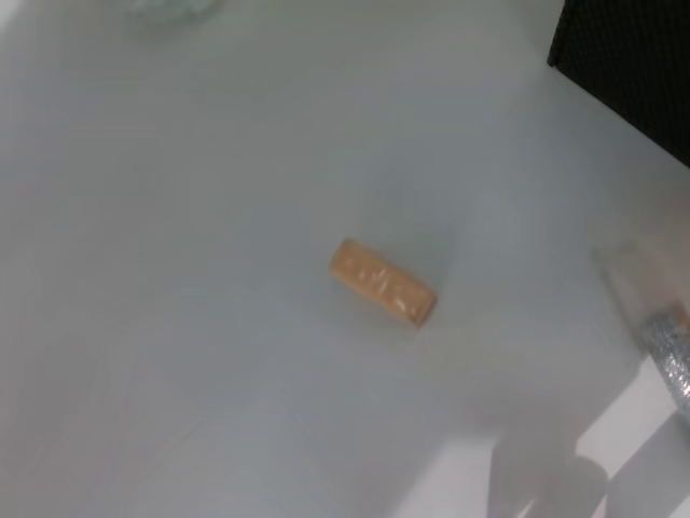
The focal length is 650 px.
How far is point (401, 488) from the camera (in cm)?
20.0
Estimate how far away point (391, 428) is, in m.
0.20
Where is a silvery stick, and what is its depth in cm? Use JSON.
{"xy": [668, 357], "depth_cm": 19.1}
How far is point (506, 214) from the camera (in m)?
0.21
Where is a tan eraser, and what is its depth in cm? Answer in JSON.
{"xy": [383, 283], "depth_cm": 19.4}
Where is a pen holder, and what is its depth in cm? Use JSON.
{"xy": [636, 55], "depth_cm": 17.5}
